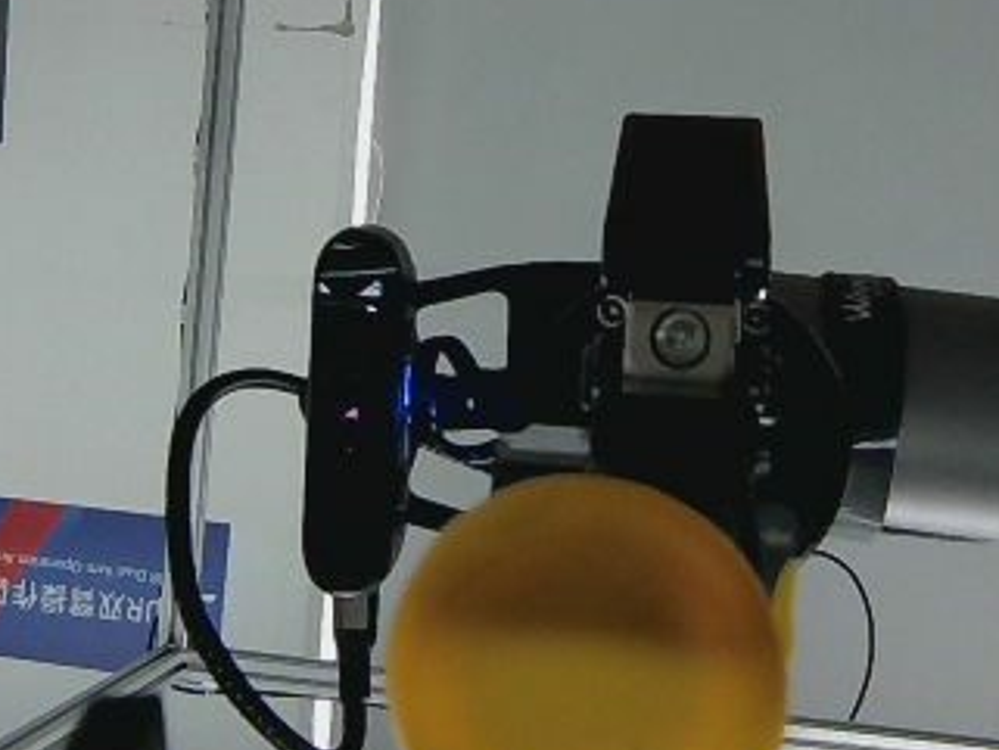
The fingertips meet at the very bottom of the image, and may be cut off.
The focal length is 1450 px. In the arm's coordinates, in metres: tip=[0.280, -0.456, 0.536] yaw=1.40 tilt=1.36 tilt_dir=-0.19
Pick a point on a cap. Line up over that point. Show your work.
Cap: pixel (583, 686)
Spot straight below the gripper: (613, 531)
Gap right in the picture ≈ -0.003 m
Gap up in the picture ≈ 0.007 m, after correcting for the viewing angle (in raw pixels, the point is below the landing spot)
Picture right, in the arm's axes = (cos(yaw), sin(yaw)) = (cos(1.40), sin(1.40)) = (0.170, 0.985)
Picture up, in the arm's axes = (-sin(yaw), cos(yaw)) = (-0.985, 0.170)
Move = gap right × picture right + gap up × picture up = -0.003 × (0.170, 0.985) + 0.007 × (-0.985, 0.170) = (-0.007, -0.002) m
Target = tip + move = (0.280, -0.456) + (-0.007, -0.002) = (0.273, -0.458) m
Distance to move = √((-0.007)² + (-0.002)²) = 0.007 m
Lined up before moving (within 0.02 m)? 0.007 < 0.02, so yes
